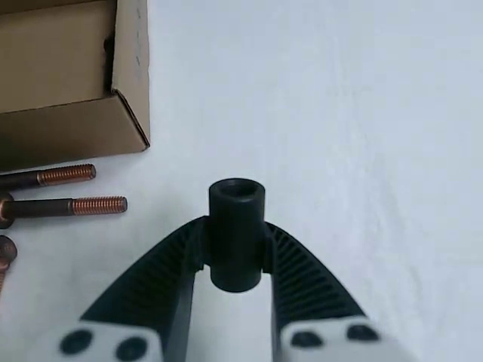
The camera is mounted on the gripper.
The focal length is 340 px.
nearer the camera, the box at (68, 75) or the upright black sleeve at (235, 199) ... upright black sleeve
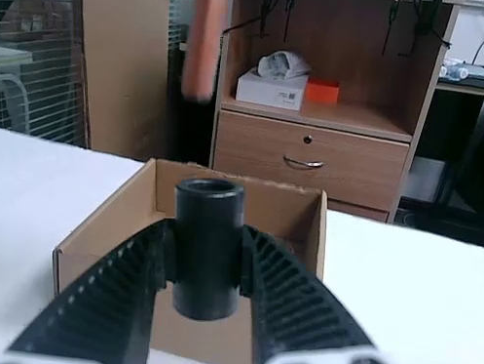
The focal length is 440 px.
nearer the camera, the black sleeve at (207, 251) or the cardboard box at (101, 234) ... black sleeve
